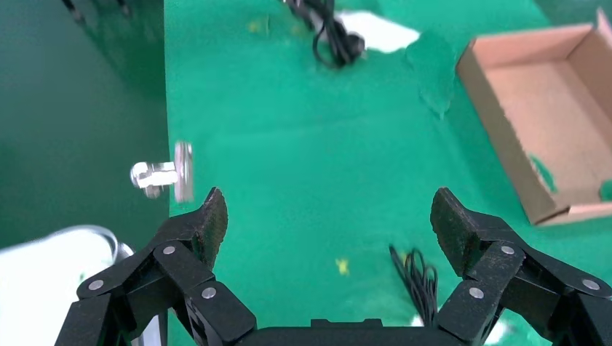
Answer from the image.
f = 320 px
Question: Does the surface at (65, 163) sit beyond the 2 meters mark from the camera?
Answer: no

Question: What is the depth value of the surface at (481, 307)?
Answer: about 0.075 meters

Question: Quick one: depth of the surface at (553, 49)?
Answer: about 0.454 meters

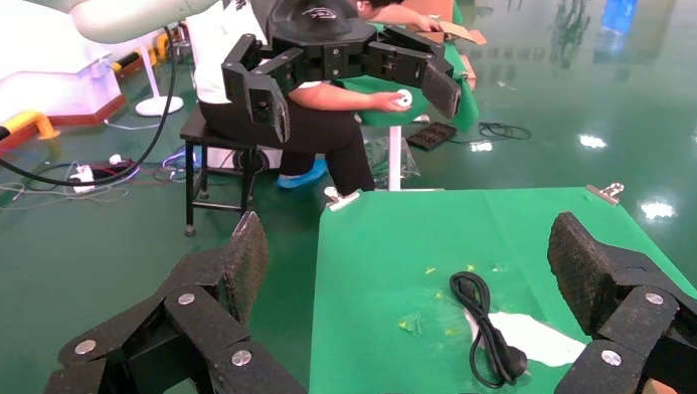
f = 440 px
Question: Does the surface at (597, 157) sit beyond the 5 meters mark from the camera?
Answer: no

Question: What is the depth value of the surface at (129, 227)?
Answer: about 2.015 meters

Question: Quick one: depth of the surface at (585, 154)?
Answer: about 2.309 meters

